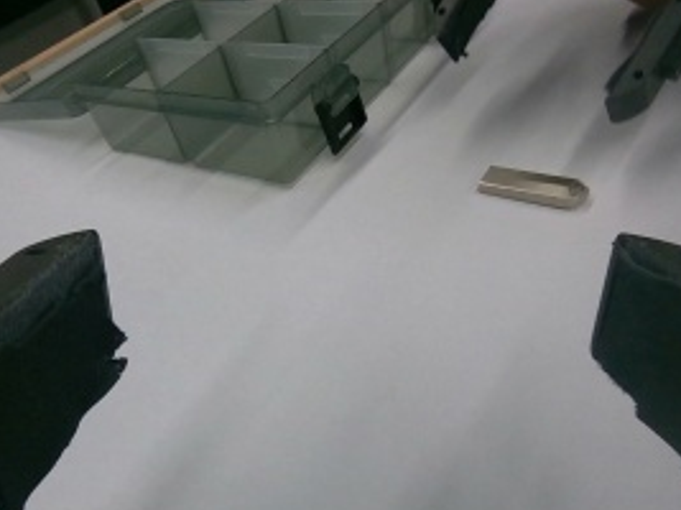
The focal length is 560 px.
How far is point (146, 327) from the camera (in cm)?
20.4
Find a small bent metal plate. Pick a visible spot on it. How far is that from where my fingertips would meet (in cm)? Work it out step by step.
Where the fingertips would meet: at (365, 290), depth ≈ 11.2 cm
Small bent metal plate: at (547, 189), depth ≈ 20.7 cm
Forward = object depth - fingertip depth = 20.7 - 11.2 = 9.5 cm
Right of the fingertips ≈ 7.7 cm
Down from the fingertips ≈ -3.6 cm
Distance = √(forward² + right² + down²) = √(9.5² + 7.7² + (-3.6)²) = 12.7 cm
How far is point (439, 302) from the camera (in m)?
0.183
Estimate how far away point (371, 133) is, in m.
0.263
